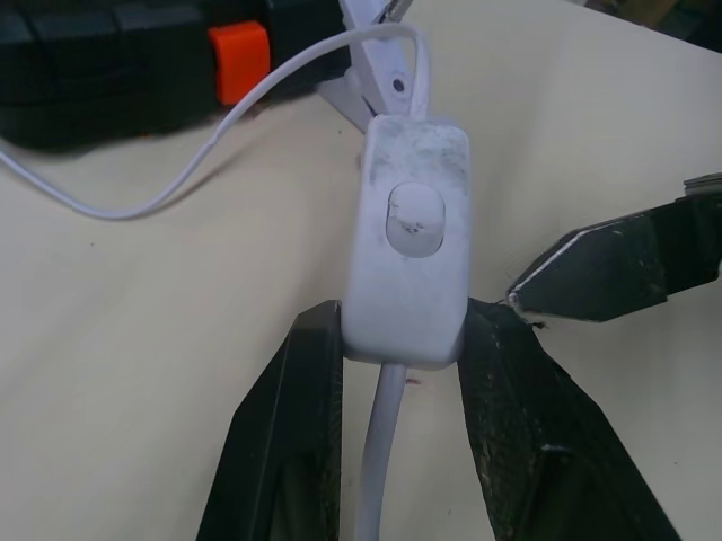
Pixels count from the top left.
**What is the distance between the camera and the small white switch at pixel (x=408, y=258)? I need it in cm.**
8.8 centimetres

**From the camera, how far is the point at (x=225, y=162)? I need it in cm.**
25.6 centimetres

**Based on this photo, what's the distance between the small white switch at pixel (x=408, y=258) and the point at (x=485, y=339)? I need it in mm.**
22 millimetres

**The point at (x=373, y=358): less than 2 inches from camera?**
no

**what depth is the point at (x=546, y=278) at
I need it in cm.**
13.0 centimetres

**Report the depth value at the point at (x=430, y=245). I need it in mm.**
89 millimetres

